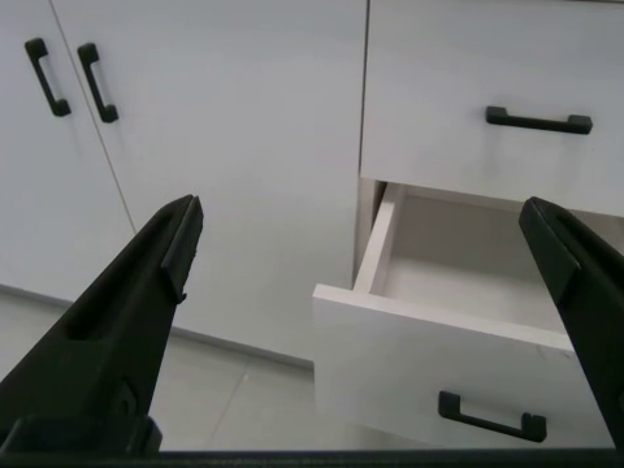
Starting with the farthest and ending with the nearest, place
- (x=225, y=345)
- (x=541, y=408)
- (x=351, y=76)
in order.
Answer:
(x=225, y=345) > (x=351, y=76) > (x=541, y=408)

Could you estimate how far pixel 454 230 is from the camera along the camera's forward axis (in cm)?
70.9

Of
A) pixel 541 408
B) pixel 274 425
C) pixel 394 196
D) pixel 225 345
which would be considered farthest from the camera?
pixel 225 345

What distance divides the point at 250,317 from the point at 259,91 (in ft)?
1.406

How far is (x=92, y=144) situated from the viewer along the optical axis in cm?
65.2

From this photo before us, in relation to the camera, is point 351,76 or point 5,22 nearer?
point 351,76

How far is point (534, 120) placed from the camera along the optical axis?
0.423 m

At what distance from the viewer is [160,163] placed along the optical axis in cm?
63.3

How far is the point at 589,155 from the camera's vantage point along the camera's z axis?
0.444m

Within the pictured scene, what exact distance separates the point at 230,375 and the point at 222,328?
0.451 feet

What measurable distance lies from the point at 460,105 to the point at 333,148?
15.9 centimetres

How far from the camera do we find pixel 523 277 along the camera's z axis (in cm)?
63.3

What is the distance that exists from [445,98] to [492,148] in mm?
80

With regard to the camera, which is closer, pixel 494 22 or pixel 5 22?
pixel 494 22

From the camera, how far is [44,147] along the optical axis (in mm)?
685

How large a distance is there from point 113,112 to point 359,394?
487 mm

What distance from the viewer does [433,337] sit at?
1.227ft

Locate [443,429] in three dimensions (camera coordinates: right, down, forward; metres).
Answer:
(0.149, 0.220, 0.463)

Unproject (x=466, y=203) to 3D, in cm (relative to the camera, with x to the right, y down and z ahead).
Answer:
(27.6, -5.3, 74.3)

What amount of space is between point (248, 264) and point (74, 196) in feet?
1.040

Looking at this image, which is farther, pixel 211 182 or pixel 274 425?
pixel 274 425

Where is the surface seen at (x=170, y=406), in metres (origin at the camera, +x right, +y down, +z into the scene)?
(-0.286, 0.353, 0.874)

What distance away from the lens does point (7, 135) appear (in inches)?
27.39
